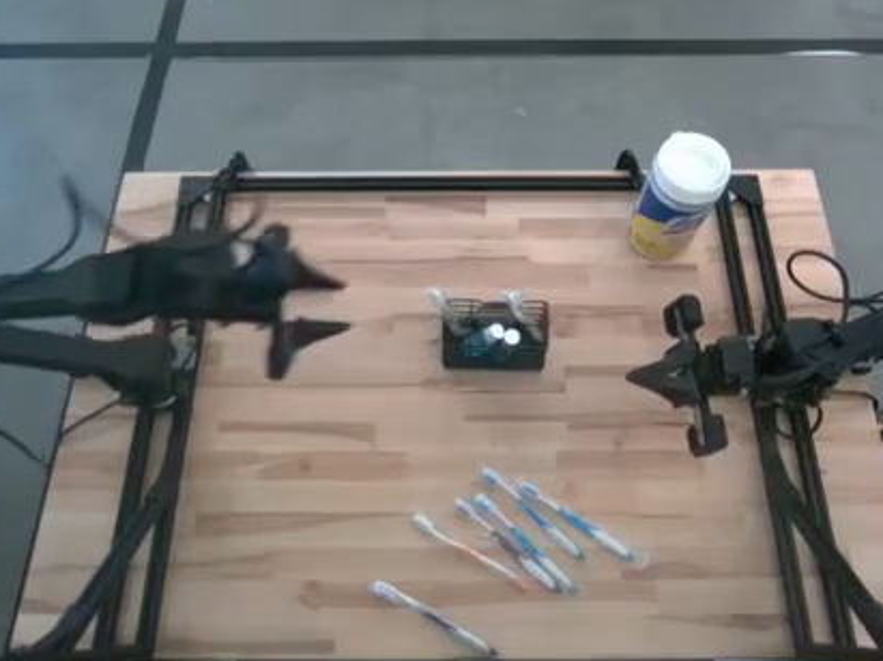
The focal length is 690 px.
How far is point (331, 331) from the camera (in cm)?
80.4
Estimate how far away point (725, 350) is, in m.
0.762
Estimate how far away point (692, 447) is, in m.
0.819
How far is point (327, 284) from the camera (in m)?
0.838
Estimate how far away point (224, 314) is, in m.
0.755
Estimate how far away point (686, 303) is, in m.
0.830
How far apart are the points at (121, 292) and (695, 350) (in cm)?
64.4
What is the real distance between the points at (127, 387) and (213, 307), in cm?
24.6
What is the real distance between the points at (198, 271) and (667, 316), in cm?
56.9
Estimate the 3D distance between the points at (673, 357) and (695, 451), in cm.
11.2
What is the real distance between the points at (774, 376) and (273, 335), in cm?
58.4
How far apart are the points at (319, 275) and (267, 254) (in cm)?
10.5
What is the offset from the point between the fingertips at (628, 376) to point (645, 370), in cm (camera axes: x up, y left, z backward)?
0.8, -2.0, 0.3
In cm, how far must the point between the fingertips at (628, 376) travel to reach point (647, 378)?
2.2
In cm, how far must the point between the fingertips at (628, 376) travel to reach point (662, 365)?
4.3
